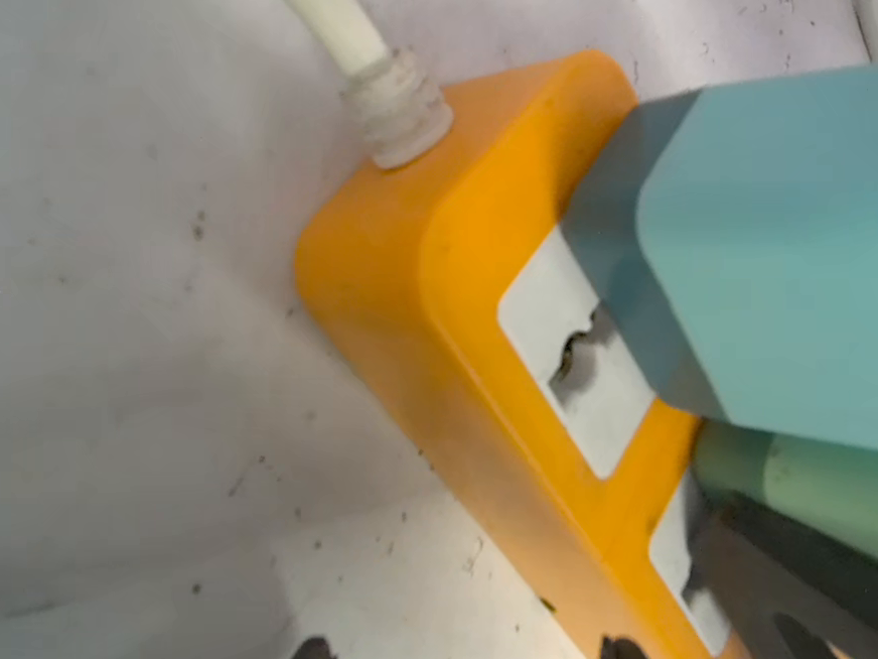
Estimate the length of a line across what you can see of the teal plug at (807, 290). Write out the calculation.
True span ≈ 4.3 cm
Opposite edges: (781, 79), (827, 441)
Apparent span = √((827 − 781)² + (441 − 79)²) = 365 px
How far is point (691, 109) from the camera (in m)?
0.09
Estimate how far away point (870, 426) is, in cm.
8.3
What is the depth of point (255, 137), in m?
0.10
